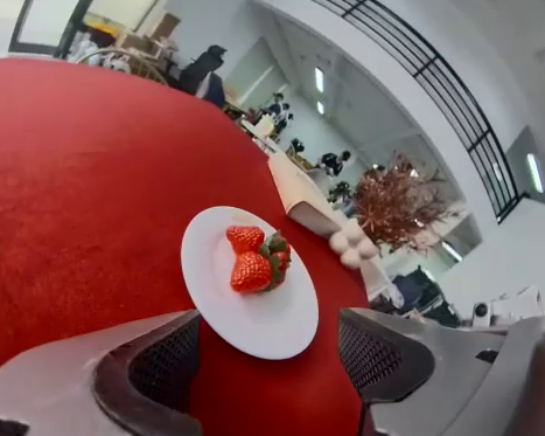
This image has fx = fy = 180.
Prompt: Quick one: depth of the plate at (265,325)?
Response: roughly 128 millimeters

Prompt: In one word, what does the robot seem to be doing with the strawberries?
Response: Picking

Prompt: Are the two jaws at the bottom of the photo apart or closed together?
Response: Apart, open

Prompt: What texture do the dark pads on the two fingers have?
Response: The dark pads have a fine, grid-like texture.

Prompt: Camera distance of pixel (237,64)?
Response: roughly 3513 millimeters

Prompt: From the camera's point of view, is pixel (218,323) or pixel (336,118) farther away?
Response: pixel (336,118)

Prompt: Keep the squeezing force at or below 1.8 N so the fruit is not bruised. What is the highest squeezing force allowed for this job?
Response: The highest squeezing force allowed is 1.8 N.

